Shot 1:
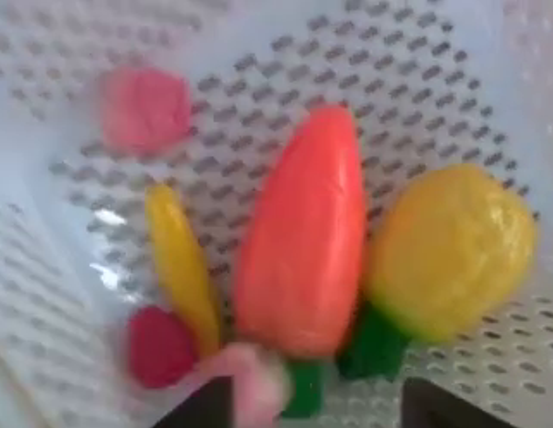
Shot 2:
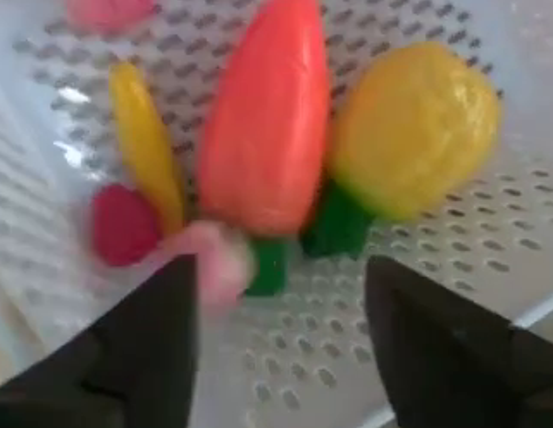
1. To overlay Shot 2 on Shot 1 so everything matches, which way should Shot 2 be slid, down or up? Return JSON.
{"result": "down"}
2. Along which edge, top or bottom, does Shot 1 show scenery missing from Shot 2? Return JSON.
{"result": "top"}
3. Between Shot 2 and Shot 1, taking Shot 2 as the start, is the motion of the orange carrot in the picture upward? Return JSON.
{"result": "no"}
